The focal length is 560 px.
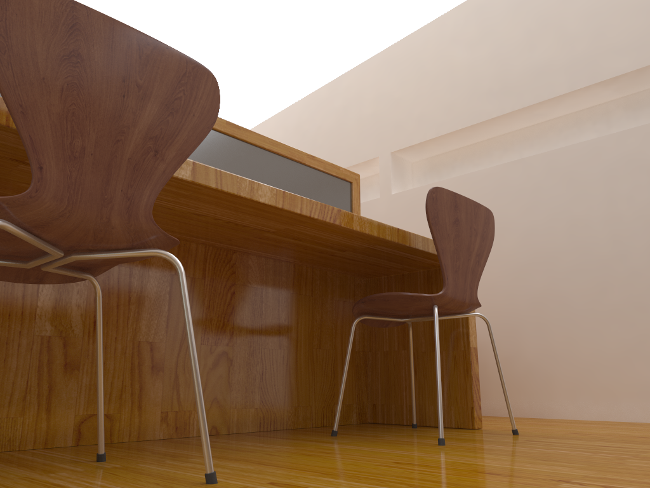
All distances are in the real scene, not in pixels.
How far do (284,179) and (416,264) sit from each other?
0.57m

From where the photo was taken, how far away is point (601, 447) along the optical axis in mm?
1336

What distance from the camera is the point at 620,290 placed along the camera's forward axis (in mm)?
2327

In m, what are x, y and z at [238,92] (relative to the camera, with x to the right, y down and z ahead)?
(-0.73, -1.28, 4.75)

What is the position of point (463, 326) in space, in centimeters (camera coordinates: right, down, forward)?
(48, 28, 194)

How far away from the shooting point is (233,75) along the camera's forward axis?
4.86 metres

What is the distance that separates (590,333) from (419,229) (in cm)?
103

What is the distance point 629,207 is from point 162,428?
2.02m

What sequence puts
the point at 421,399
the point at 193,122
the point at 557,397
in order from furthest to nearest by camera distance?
the point at 557,397
the point at 421,399
the point at 193,122

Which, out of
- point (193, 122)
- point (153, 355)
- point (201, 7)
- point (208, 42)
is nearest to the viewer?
point (193, 122)

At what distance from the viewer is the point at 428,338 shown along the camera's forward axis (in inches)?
79.9

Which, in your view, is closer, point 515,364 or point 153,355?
point 153,355

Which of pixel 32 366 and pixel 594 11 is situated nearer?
pixel 32 366

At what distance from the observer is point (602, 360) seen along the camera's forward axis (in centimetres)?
233

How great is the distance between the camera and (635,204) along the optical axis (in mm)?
2347

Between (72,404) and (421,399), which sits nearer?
(72,404)

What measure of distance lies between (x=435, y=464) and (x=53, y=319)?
948mm

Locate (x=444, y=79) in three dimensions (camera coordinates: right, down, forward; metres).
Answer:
(0.67, -0.92, 3.14)

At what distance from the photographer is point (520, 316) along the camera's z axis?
8.53 ft

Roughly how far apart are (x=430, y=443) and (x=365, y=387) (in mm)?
759

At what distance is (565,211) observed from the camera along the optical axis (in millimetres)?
2544

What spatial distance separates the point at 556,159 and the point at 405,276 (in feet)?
3.40

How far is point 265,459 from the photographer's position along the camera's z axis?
112 centimetres
